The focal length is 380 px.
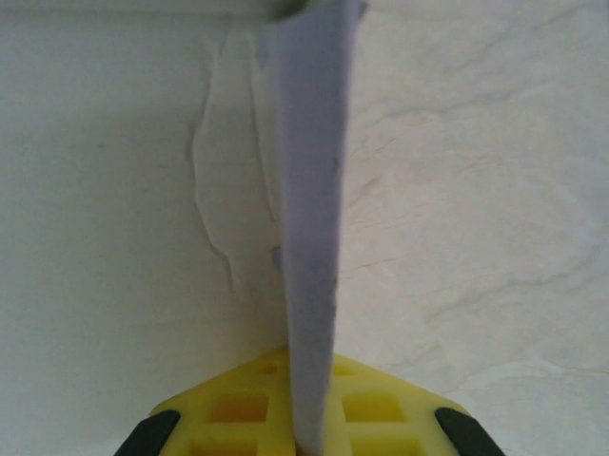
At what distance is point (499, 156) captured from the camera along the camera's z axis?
1.072ft

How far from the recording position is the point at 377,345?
30.9 cm

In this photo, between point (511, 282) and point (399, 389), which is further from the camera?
point (511, 282)

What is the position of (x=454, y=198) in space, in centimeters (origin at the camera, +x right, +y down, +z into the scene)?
(13.3, -2.7, 32.1)

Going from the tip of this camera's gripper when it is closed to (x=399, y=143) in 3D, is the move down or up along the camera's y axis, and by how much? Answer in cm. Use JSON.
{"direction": "up", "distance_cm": 10.8}

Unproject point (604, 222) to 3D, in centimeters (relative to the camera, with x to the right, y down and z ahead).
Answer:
(27.2, -0.6, 33.1)

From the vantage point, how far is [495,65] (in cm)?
33.1

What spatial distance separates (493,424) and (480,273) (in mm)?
128

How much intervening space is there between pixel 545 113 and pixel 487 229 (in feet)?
0.393

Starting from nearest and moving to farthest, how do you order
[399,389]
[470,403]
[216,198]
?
1. [399,389]
2. [216,198]
3. [470,403]

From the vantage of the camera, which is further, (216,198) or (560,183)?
(560,183)

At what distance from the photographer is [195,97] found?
18.5 cm

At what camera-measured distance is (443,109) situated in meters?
0.325

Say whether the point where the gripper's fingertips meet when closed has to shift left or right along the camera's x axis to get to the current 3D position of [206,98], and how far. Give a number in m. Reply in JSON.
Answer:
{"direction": "left", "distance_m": 0.048}

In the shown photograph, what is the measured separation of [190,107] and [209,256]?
0.244 feet

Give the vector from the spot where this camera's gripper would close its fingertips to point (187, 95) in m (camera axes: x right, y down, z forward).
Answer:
(-0.057, -0.101, 0.091)

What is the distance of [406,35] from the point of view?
327 mm

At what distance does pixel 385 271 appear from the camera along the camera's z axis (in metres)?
0.313

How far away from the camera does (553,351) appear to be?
0.321 metres

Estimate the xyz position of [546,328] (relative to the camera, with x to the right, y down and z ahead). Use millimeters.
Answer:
(214, 86, 321)

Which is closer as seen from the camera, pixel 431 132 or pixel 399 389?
pixel 399 389

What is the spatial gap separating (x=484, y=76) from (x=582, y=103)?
95mm

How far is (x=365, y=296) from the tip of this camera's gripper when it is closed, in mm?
225

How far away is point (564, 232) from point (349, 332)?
21.1 cm

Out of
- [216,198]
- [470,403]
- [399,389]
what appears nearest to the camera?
[399,389]

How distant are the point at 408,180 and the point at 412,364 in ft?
0.509

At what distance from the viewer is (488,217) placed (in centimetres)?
32.3
